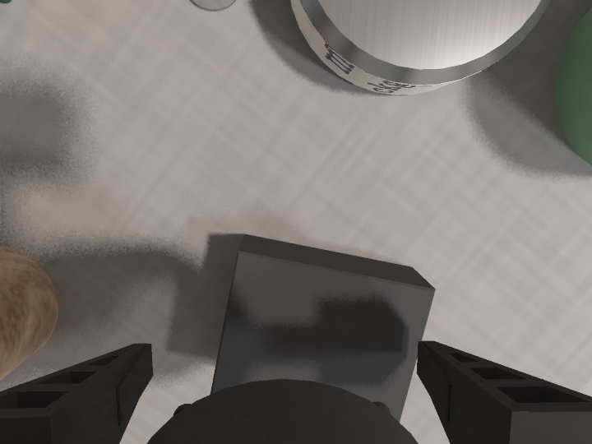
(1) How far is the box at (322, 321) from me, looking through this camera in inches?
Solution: 6.0 inches
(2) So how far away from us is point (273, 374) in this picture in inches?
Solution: 6.1 inches
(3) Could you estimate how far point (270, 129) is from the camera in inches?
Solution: 6.7 inches
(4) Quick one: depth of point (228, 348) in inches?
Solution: 6.0 inches
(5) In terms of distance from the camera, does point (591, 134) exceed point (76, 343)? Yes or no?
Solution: no
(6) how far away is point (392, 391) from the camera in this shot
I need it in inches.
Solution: 6.2 inches
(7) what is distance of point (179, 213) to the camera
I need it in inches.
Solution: 6.8 inches
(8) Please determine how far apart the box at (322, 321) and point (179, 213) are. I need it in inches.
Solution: 2.8 inches
